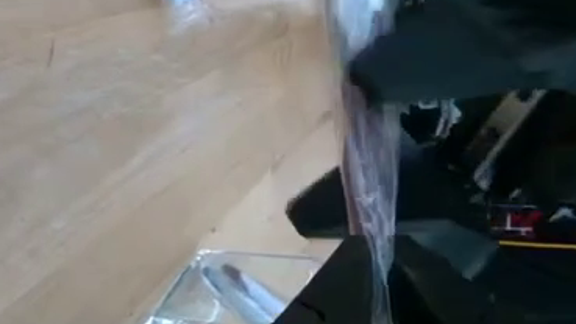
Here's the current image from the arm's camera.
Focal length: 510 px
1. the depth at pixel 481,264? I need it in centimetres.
18.2 centimetres
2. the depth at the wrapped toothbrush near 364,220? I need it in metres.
0.103 metres
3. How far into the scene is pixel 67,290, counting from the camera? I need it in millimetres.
223 millimetres
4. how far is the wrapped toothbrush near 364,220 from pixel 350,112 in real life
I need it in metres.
0.023 metres
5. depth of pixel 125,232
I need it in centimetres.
25.6 centimetres
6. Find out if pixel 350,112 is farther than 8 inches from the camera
No
